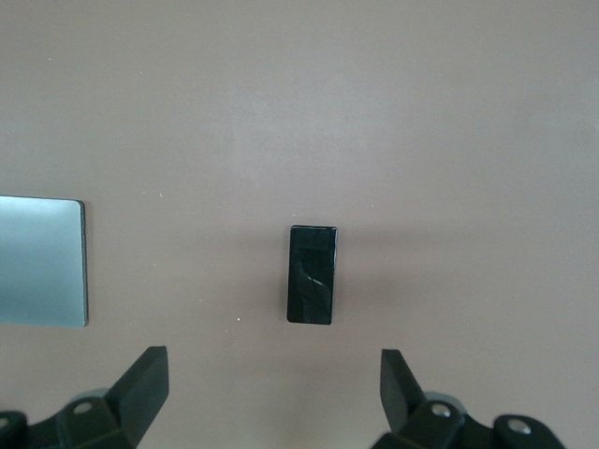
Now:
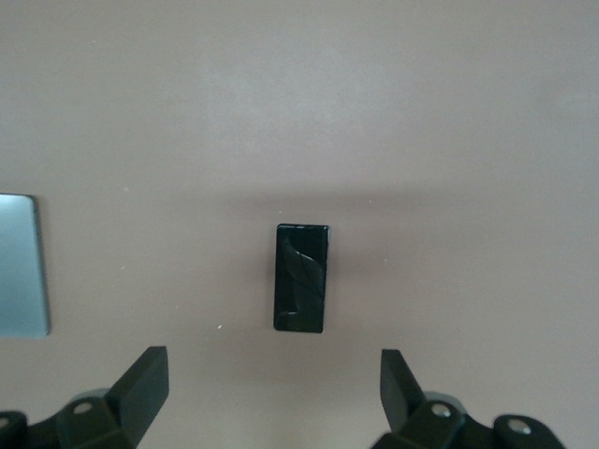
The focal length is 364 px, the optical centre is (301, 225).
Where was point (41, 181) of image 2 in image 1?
[89, 188]
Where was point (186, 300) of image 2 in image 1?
[209, 294]
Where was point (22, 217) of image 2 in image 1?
[71, 219]
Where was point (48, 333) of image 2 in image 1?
[86, 323]
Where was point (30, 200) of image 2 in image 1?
[79, 204]
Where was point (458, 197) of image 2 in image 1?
[450, 202]
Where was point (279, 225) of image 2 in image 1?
[292, 227]
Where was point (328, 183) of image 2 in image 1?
[335, 190]
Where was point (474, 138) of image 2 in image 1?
[463, 151]
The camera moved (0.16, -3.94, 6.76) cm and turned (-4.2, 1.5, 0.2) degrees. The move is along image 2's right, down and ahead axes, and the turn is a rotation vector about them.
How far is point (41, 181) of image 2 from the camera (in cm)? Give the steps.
In image 1: (89, 188)
Lens distortion: small
Without the rotation = (89, 188) rotated by (4.2, -1.5, -0.2) degrees = (74, 161)
Shift in x = 74 - 41 = 33 px
Pixels from centre = 74 - 301 = -227 px
Depth = (focal length · move right - pixels from centre · move ahead) / shift = (364 · 0.16 - (-227) · 6.76) / 33 = (58.24 - (-1534.52)) / 33 = 1592.76 / 33 = 48.3 cm
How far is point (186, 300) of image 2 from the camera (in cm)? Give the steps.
In image 1: (209, 294)
Lens distortion: small
Without the rotation = (209, 294) rotated by (4.2, -1.5, -0.2) degrees = (200, 267)
Shift in y = 267 - 300 = -33 px
Pixels from centre = 267 - 225 = 42 px
Depth = (focal length · move down - pixels from centre · move ahead) / shift = (364 · (-3.94) - 42 · 6.76) / (-33) = (-1434.16 - 283.92) / (-33) = -1718.08 / (-33) = 52.1 cm
